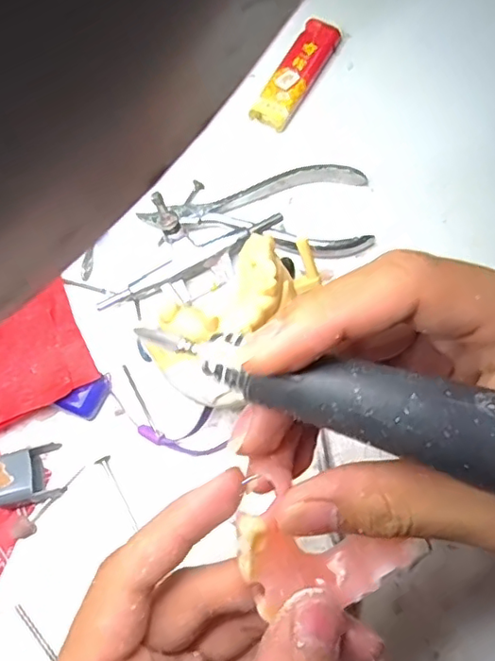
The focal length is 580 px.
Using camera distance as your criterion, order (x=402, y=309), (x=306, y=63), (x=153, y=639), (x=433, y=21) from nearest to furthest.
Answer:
(x=402, y=309) < (x=153, y=639) < (x=306, y=63) < (x=433, y=21)

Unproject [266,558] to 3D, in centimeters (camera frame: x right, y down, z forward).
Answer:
(0.6, 6.6, 16.5)

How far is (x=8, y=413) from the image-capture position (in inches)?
10.21

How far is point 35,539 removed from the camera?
258 mm

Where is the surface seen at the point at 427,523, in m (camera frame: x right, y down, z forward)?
(0.047, 0.050, 0.148)

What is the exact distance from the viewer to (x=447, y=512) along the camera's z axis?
0.15 m

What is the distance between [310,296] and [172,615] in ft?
0.34

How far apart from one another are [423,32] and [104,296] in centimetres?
32.0

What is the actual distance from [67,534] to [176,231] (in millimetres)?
153

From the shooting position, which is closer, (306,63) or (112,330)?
(112,330)

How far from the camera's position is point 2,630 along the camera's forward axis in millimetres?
244

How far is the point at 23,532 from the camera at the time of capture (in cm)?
25.4

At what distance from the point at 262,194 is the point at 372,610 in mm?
216

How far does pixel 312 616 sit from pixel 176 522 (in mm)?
45

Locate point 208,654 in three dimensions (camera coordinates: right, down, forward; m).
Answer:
(-0.012, 0.102, 0.179)

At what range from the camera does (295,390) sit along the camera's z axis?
0.465 feet

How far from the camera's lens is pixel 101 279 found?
306 millimetres

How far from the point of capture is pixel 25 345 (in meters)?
0.28

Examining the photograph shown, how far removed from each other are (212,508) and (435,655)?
139mm

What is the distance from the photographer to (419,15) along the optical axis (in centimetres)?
43.8

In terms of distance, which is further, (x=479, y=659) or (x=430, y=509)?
(x=479, y=659)

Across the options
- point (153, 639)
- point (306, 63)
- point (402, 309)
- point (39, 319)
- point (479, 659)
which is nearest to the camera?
point (402, 309)
